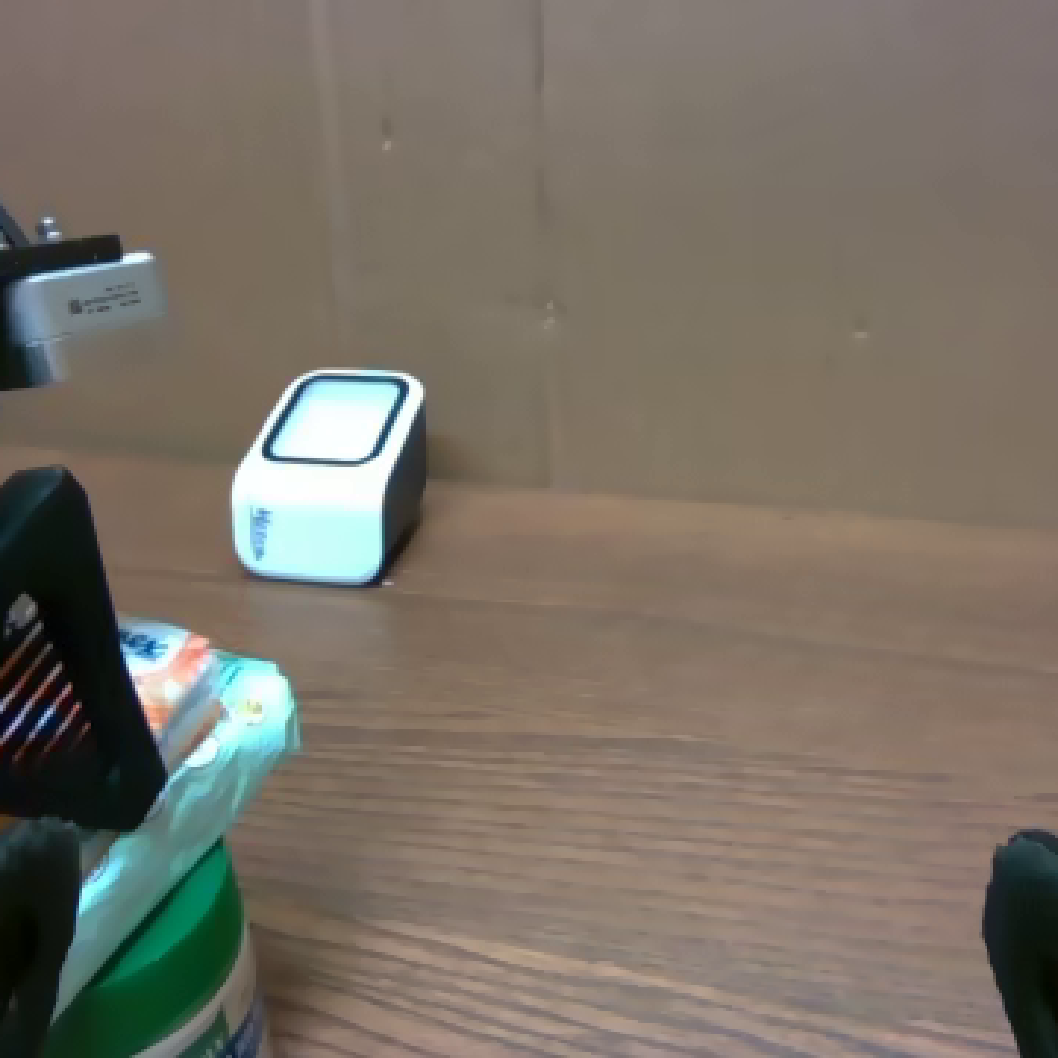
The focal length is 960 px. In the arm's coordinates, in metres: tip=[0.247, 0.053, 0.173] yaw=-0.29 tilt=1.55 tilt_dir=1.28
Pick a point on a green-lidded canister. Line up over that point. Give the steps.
Green-lidded canister: pixel (163, 941)
Spot straight below the gripper: below the image
Error right in the image: about -0.084 m
Error up in the image: about 0.078 m
Image right, in the arm's axes = (cos(yaw), sin(yaw)) = (cos(-0.29), sin(-0.29)) = (0.958, -0.286)
Image up, in the arm's axes = (-sin(yaw), cos(yaw)) = (0.286, 0.958)
Move = error right * image right + error up * image up = -0.084 * (0.958, -0.286) + 0.078 * (0.286, 0.958) = (-0.058, 0.099) m
Goal = tip + move = (0.247, 0.053) + (-0.058, 0.099) = (0.189, 0.152) m
Distance to move = sqrt((-0.058)^2 + 0.099^2) = 0.115 m
Lined up to begin with (within 0.02 m)? 0.115 >= 0.02, so no
